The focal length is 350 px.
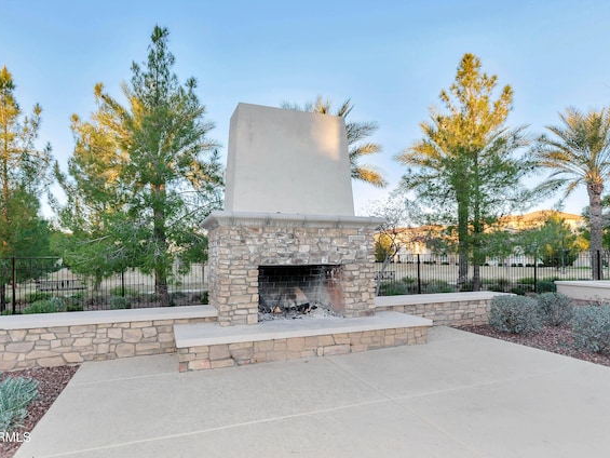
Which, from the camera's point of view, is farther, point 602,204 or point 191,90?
point 602,204

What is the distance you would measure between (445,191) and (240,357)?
8690 millimetres

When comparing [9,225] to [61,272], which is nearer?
[9,225]

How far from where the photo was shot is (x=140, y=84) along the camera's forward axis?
8537 millimetres

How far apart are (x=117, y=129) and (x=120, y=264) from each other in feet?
13.4

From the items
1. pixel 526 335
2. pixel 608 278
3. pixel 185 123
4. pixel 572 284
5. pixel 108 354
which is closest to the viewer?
pixel 108 354

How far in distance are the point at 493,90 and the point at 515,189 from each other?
3.94m

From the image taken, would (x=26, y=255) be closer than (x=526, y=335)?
No

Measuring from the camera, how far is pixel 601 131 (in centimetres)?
1267

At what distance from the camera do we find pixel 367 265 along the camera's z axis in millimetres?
6580

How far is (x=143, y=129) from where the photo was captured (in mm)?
7548

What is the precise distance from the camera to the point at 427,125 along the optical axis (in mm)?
12870

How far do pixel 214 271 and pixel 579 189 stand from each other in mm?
14531

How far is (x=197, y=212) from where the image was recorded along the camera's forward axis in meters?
8.27

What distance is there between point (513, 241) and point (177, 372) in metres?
9.94

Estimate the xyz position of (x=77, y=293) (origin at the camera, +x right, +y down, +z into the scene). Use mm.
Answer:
(-7418, 2092, 11208)

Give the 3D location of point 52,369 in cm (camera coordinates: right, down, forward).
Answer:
(-364, 203, 495)

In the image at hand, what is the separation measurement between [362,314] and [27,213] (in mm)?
9411

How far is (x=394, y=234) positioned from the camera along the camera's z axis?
36.2 ft

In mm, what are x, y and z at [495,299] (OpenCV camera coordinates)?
(3831, 1427, 7067)

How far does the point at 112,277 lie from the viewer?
821 centimetres

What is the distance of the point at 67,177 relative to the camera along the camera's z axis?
831 centimetres

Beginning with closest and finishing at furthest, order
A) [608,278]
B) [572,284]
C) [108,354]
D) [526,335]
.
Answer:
[108,354] < [526,335] < [572,284] < [608,278]
